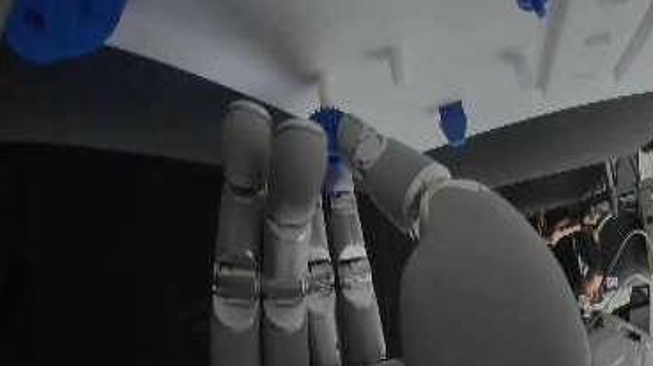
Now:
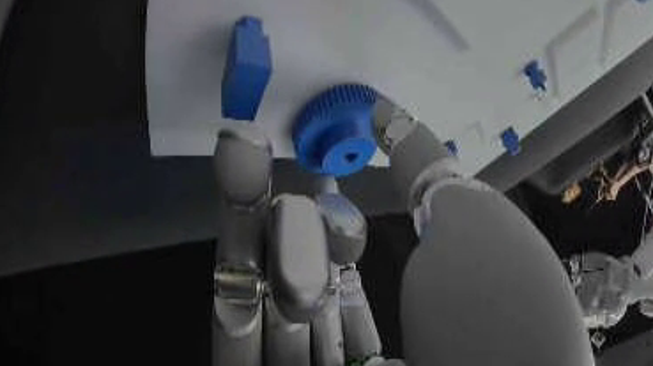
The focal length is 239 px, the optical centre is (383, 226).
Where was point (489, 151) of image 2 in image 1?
[419, 130]
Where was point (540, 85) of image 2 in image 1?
[534, 3]
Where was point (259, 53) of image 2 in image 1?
moved
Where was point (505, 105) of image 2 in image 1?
[453, 40]
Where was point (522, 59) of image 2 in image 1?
out of view
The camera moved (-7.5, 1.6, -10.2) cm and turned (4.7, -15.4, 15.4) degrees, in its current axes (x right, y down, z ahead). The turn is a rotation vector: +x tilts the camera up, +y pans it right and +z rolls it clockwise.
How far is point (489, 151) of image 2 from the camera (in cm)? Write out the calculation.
Same point in image 1: (419, 130)
Lens distortion: too large to triangulate
Estimated depth: about 29.9 cm
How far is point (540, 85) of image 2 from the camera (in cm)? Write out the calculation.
Same point in image 1: (534, 3)
Lens distortion: too large to triangulate
Estimated depth: about 15.6 cm
